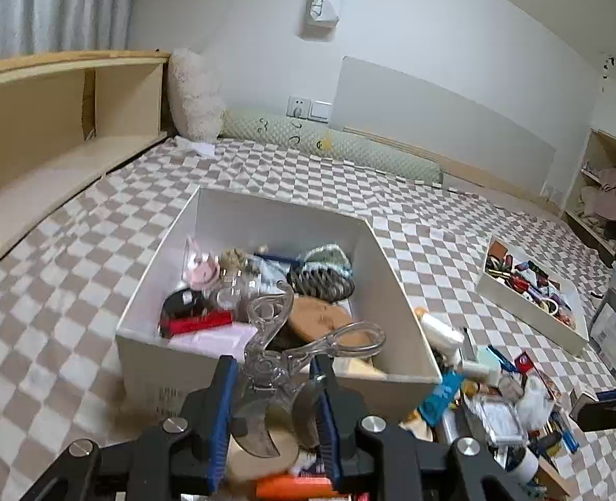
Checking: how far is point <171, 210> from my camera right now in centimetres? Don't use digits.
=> Fifty-eight centimetres.
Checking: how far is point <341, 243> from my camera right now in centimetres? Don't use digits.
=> Fifty-one centimetres.
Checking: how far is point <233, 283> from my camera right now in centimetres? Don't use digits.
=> Thirty-six centimetres.
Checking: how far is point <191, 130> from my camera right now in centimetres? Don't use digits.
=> Ninety centimetres.
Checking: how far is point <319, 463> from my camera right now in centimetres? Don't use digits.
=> Twenty-three centimetres.
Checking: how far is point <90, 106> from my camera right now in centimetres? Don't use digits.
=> Seventy-nine centimetres.
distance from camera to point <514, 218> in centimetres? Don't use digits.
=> One hundred eleven centimetres.
